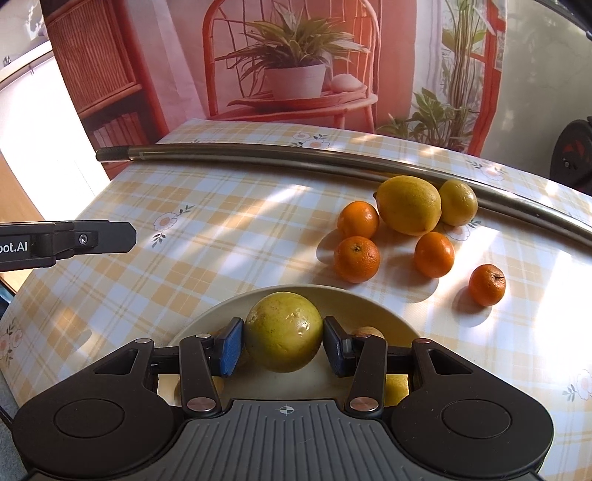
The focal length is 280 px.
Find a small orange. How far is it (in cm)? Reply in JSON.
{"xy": [356, 258], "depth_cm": 20.6}
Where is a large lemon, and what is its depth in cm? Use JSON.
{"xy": [282, 331], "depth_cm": 11.8}
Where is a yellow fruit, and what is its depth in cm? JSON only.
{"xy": [407, 202], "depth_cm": 22.0}
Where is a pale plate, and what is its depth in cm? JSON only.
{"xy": [315, 381], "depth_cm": 17.2}
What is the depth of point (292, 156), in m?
0.320
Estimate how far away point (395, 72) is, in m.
0.558
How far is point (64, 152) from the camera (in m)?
0.816
